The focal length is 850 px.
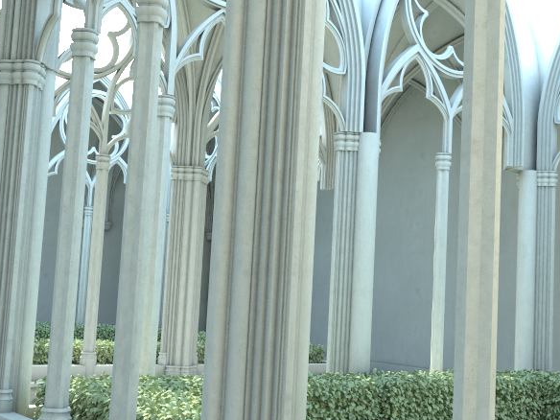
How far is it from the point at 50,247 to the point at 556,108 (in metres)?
17.8

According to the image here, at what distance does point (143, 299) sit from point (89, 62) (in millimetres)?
2363

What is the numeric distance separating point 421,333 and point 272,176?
1719 centimetres

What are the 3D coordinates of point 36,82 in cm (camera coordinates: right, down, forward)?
(-245, -128, 866)

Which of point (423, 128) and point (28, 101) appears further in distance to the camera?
point (423, 128)

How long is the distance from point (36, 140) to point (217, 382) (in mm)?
4927

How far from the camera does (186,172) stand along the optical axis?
15.1 meters

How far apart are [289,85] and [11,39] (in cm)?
499

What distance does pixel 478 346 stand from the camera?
351cm

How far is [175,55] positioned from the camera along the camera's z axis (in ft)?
32.4

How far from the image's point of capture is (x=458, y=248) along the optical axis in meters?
3.59

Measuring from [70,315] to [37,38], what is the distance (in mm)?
3066

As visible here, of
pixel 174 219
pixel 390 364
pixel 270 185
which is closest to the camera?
pixel 270 185

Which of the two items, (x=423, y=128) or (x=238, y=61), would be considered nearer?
(x=238, y=61)

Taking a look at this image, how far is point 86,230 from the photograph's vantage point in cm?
2303

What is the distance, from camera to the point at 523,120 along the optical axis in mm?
13285

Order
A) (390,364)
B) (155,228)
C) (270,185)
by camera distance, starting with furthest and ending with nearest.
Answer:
(390,364) → (155,228) → (270,185)

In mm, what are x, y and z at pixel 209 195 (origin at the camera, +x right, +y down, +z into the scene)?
(-2481, -523, 30112)

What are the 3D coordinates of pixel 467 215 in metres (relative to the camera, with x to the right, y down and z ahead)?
(0.79, 0.02, 3.57)

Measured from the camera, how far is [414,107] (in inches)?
879

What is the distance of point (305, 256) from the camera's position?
4982 millimetres

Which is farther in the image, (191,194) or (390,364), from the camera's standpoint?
(390,364)

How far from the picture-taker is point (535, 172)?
13.5 metres
